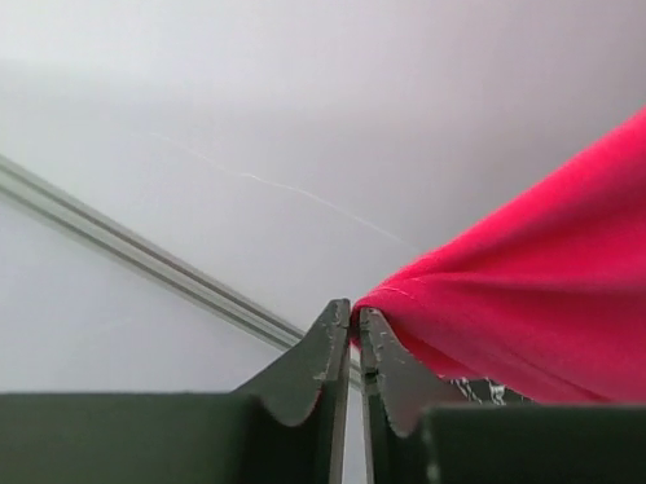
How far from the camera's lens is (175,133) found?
56.8cm

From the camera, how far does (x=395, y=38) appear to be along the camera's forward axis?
502 millimetres

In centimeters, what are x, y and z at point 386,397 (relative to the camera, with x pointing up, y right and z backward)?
(-2.3, 1.0, -7.5)

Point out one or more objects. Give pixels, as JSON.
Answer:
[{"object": "cloth", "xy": [618, 271]}]

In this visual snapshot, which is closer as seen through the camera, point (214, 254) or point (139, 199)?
point (139, 199)

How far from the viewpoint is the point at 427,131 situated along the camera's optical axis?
1.852 ft

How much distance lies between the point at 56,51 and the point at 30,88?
54 mm

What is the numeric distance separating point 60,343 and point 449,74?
1.601ft

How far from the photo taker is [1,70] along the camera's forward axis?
1.740 feet

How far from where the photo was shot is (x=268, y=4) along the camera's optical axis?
48.5cm

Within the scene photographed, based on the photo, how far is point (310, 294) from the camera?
721 millimetres

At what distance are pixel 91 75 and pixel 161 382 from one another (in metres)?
0.333

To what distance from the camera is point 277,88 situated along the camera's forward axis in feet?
1.757

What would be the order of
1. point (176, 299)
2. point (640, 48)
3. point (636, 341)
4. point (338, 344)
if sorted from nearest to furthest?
point (338, 344) → point (636, 341) → point (640, 48) → point (176, 299)

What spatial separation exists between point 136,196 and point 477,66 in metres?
0.416

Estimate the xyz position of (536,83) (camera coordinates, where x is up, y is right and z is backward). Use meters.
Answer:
(0.171, 0.230, -0.528)

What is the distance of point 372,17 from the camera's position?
0.490 m

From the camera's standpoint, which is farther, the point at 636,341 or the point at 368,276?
the point at 368,276
